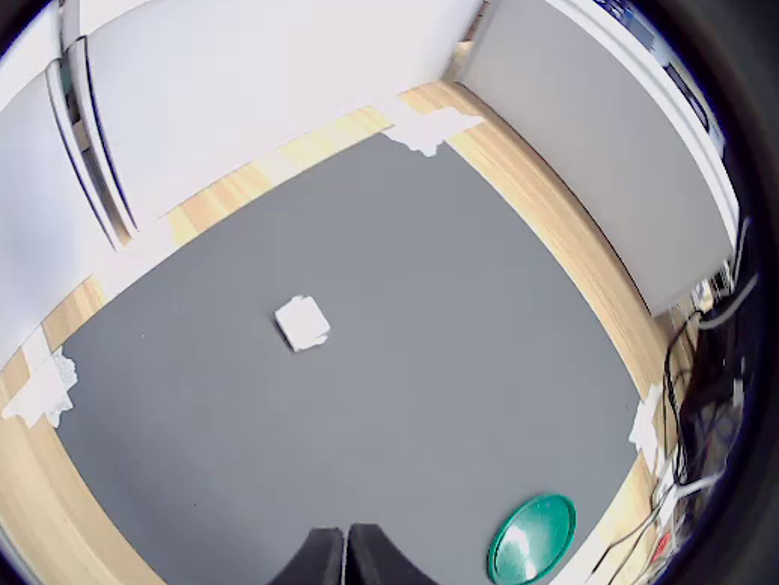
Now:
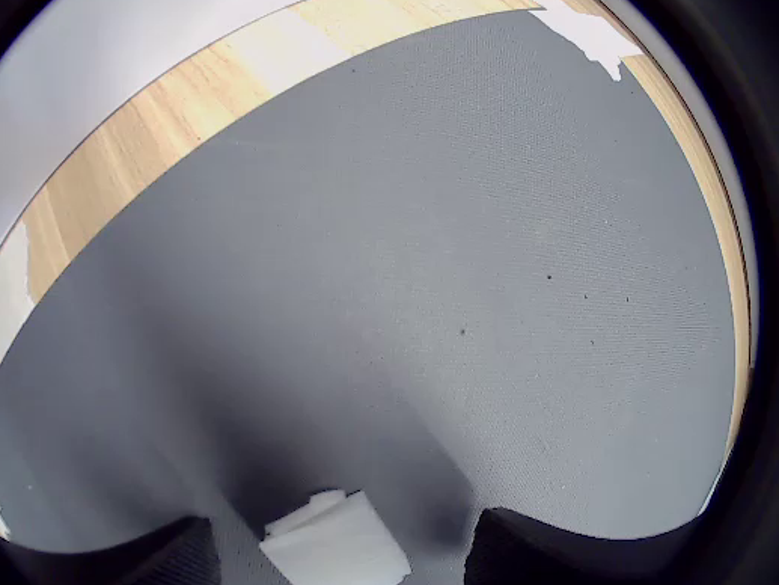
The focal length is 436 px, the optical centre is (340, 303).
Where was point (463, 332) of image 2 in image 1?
[339, 255]
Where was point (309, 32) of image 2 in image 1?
[287, 161]
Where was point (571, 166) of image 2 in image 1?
[385, 204]
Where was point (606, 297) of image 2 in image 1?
[401, 247]
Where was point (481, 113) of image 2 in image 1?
[347, 190]
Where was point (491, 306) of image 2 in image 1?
[348, 248]
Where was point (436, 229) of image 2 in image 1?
[329, 227]
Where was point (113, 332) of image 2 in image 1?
[221, 256]
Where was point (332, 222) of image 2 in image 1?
[296, 225]
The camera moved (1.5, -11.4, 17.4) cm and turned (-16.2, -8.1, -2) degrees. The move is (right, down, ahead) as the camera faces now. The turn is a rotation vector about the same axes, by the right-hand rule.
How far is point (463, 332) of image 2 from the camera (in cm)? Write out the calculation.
In image 1: (339, 255)
Lens distortion: small
Corrected for the turn = (339, 255) rotated by (16.2, 8.1, 2) degrees = (408, 122)
Disparity in y = 122 − 332 = -210 px
Pixels from centre = 122 − 303 = -181 px
Depth = (focal length × move down − pixels from centre × move ahead) / disparity = (436 × (-11.4) − (-181) × 17.4) / (-210) = (-4970.4 − (-3149.4)) / (-210) = -1821 / (-210) = 8.7 cm
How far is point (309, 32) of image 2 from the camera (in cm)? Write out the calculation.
In image 1: (287, 161)
Lens distortion: too large to triangulate
Depth ≈ 9.2 cm
